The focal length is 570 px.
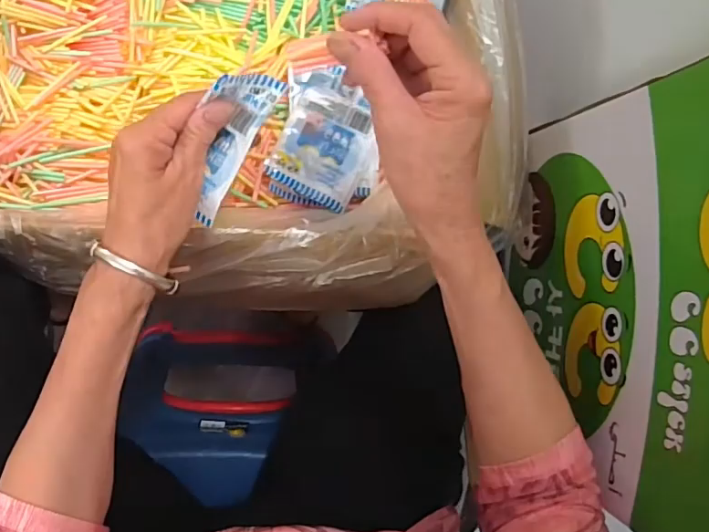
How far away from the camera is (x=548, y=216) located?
49.4 centimetres

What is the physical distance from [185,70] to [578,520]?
0.438m

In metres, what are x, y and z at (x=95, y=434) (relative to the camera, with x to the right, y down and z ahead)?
(-0.149, 0.101, 0.298)

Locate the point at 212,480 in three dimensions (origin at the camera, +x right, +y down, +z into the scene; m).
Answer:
(-0.132, 0.212, 0.516)

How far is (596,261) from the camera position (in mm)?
413

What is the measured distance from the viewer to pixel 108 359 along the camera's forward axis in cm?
30.4

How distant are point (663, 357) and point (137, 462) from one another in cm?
40.8

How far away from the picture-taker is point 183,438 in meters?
0.540

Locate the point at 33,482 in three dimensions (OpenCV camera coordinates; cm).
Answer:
(-18.2, 12.9, 27.4)

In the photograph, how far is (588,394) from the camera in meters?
0.418

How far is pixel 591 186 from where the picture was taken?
1.381 ft

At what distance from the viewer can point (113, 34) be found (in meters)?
0.409

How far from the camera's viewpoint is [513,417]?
0.337m

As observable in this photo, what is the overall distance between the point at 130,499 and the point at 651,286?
42.1 cm

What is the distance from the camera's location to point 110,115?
16.16 inches
